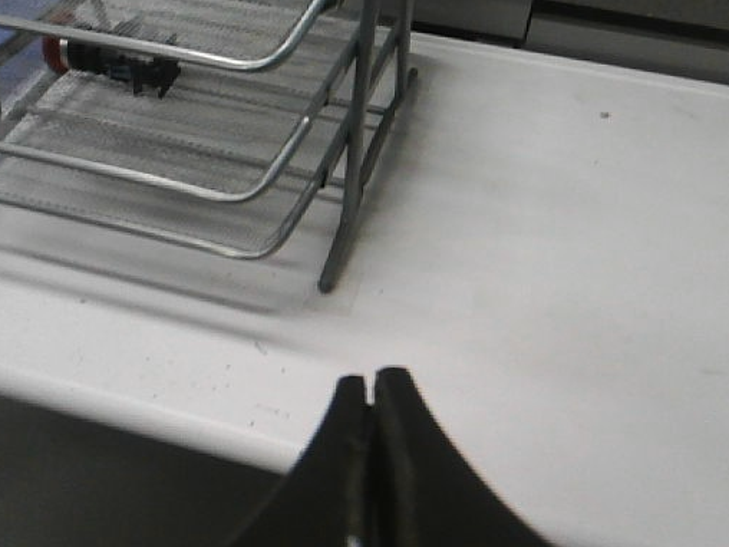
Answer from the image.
**Question:** Quick one: depth of the rack located at x=345, y=180? Answer in centimetres.
**Answer:** 46.9

